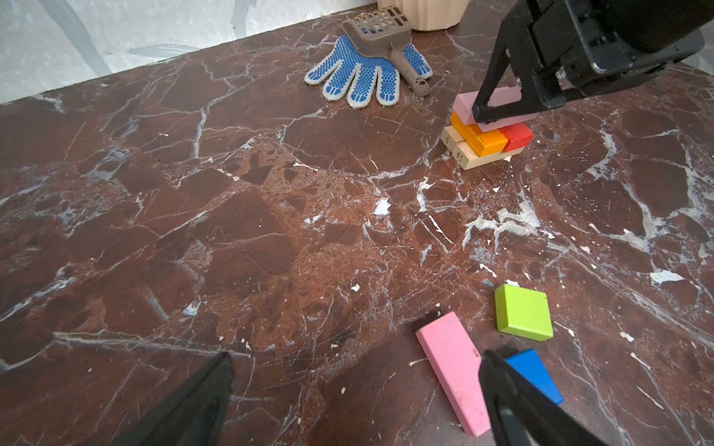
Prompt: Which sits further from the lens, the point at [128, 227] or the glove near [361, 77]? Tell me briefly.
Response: I'd go with the glove near [361, 77].

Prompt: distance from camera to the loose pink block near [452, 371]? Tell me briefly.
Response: Estimated at 15.9 cm.

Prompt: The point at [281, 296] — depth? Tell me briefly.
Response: Maybe 19.4 cm.

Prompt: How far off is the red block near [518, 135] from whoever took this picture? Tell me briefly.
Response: That's 25.2 cm.

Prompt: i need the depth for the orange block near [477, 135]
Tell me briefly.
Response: I'd estimate 25.1 cm.

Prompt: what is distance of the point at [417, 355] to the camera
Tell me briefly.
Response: Depth: 17.7 cm.

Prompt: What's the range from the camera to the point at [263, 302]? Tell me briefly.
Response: It's about 19.2 cm away.

